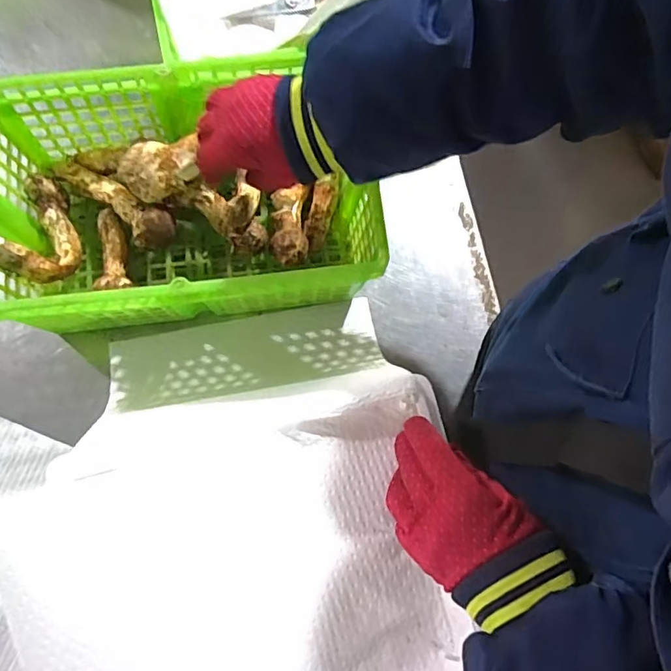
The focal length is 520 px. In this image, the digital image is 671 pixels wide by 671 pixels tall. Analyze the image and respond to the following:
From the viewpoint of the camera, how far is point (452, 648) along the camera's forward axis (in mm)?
375

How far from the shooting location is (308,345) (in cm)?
52.3

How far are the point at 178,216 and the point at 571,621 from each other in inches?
18.31

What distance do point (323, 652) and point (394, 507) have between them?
0.111 metres

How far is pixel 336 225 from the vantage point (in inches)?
21.33

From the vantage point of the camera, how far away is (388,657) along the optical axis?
0.364m

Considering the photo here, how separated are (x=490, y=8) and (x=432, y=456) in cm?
27.1

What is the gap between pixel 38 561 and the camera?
1.115ft

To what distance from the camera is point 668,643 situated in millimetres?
162

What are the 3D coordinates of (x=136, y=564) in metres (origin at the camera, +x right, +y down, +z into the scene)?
(-0.140, 0.162, 0.357)

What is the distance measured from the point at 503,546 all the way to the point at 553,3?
30.7 cm

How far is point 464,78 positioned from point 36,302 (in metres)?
0.346

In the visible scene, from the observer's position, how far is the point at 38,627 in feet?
1.083

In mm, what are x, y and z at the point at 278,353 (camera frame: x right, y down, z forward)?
(-58, 18, 517)

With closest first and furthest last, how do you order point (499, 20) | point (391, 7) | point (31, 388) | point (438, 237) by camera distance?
point (499, 20) → point (391, 7) → point (31, 388) → point (438, 237)

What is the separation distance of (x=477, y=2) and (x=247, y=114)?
0.540 feet

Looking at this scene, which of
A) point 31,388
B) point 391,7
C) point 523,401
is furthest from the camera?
point 31,388

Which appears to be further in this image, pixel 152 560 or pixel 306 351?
pixel 306 351

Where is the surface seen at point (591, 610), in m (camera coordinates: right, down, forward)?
(0.135, 0.146, 0.272)

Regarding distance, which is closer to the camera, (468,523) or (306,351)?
(468,523)

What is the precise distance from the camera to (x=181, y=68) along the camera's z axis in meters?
0.463

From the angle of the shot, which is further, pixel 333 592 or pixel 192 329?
pixel 192 329

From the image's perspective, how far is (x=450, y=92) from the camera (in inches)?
12.78
